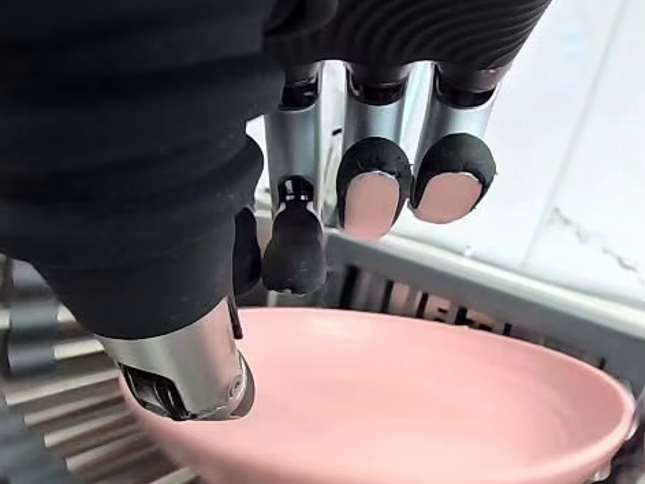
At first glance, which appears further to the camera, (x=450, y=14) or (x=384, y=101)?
(x=384, y=101)

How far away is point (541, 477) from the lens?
10.5 centimetres

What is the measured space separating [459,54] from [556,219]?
33.1 cm

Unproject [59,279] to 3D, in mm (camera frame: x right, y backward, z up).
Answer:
(-36, -57, -5)

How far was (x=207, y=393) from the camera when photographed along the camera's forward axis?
0.260 feet

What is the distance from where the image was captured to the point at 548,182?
0.372 m

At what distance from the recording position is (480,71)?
9.8cm

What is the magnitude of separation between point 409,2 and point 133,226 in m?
0.059

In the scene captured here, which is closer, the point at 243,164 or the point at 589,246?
the point at 243,164

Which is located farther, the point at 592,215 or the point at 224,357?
the point at 592,215

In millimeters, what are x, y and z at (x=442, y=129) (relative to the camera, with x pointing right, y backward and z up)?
(34, -120, 31)

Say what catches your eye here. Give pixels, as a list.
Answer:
- pink dish (443,408)

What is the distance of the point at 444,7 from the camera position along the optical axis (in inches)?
2.95

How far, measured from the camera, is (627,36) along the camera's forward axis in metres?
0.351

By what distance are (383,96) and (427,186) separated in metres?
0.028

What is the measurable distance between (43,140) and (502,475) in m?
0.119

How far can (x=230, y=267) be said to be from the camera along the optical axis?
0.069 metres

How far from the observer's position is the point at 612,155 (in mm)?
349
